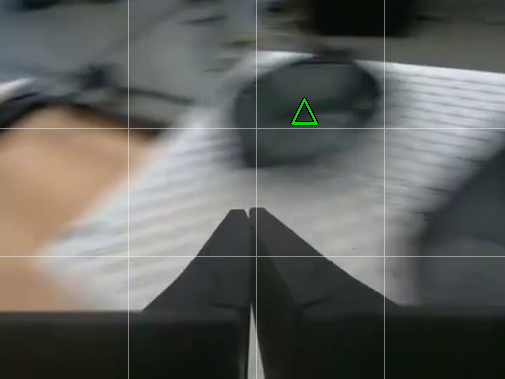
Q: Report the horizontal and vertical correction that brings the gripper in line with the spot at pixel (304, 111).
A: right by 0.037 m / up by 0.005 m
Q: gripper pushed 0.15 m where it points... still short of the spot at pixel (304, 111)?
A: no
